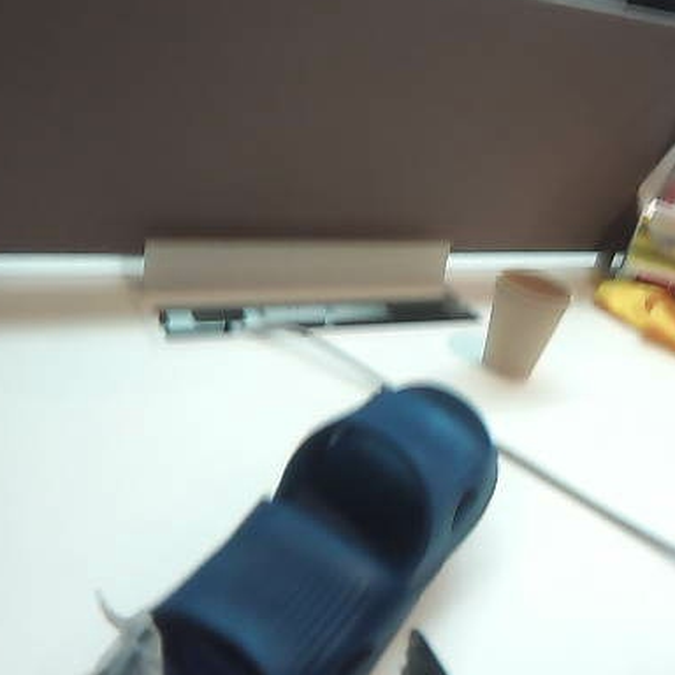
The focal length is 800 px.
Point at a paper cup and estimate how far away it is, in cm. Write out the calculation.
Pixel: (529, 303)
Edges: (492, 367), (542, 274)
Size in the image = √((542 - 492)² + (367 - 274)²) = 106 px
True size ≈ 10.8 cm
Depth = focal length · true size / size in the image = 800 · 10.8 / 106 = 81.5 cm
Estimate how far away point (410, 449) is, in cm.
47.7
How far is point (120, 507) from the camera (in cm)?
54.4
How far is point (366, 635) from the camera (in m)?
0.433
